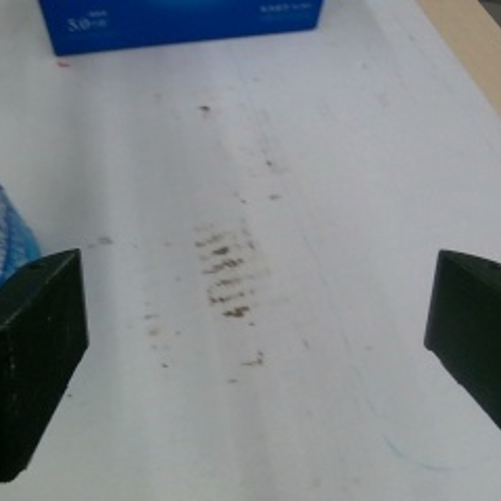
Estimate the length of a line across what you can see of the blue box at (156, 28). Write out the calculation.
True size ≈ 23.8 cm
Edges: (49, 28), (312, 28)
Size in pixels = 312 − 49 = 263 px
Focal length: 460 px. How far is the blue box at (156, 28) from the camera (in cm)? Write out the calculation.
Distance from the camera = focal length × true size / size in pixels = 460 × 23.8 / 263 = 41.6 cm
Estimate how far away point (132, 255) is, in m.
0.309
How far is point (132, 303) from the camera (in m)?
0.292
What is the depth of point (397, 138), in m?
0.369
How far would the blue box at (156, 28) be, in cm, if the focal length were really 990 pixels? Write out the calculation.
Distance from the camera = focal length × true size / size in pixels = 990 × 23.8 / 263 = 89.6 cm
